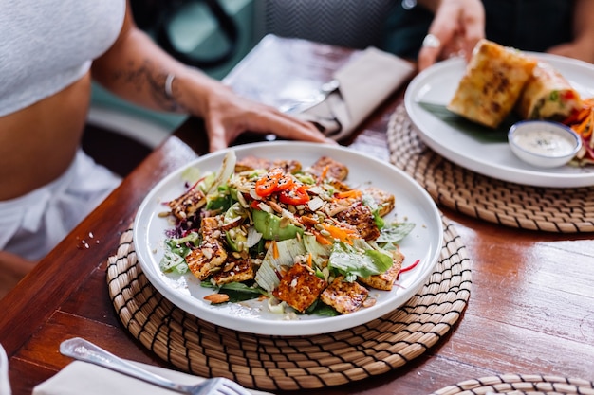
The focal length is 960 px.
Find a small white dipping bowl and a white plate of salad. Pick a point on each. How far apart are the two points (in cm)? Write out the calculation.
Small white dipping bowl: at (544, 143), depth ≈ 103.0 cm
White plate of salad: at (285, 238), depth ≈ 85.2 cm
Gap in the image plane ≈ 29.0 cm
Depth gap = 103.0 - 85.2 = 17.8 cm
Straight-line distance = √(gap in the image plane² + depth gap²) = √(29.0² + 17.8²) = 34.0 cm
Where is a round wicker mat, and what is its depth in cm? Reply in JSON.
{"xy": [292, 351], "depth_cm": 80.4}
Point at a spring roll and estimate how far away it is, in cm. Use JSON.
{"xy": [491, 83], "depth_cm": 107.0}
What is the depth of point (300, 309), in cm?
80.6
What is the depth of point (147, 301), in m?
0.845
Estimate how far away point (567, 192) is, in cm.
99.4
